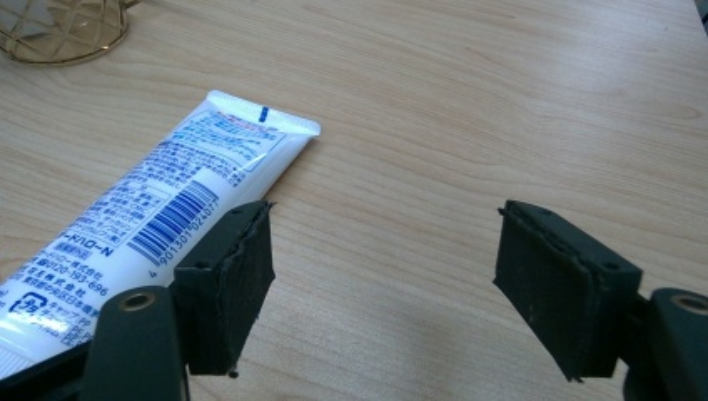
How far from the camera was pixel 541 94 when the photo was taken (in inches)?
8.35

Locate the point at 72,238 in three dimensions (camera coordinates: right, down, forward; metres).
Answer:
(-0.081, 0.011, 0.104)

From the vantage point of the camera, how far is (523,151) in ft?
0.603

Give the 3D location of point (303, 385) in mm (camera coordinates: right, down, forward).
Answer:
(-16, 60, 116)

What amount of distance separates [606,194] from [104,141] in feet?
0.788

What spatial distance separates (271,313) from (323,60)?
0.503 ft

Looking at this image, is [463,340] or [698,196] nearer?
[463,340]

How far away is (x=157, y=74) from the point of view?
0.665 ft

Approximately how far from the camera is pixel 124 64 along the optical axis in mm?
206

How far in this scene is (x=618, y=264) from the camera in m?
0.065

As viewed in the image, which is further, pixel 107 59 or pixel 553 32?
pixel 553 32

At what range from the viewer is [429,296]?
0.448ft

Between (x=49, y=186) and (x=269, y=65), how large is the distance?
12.4 cm

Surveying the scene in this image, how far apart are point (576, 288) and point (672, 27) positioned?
0.314m

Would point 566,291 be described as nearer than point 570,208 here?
Yes

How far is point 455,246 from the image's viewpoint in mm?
150

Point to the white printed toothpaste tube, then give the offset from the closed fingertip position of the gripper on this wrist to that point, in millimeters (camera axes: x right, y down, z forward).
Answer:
(159, 209), offset (-71, -3, 4)

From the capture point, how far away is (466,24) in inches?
10.00
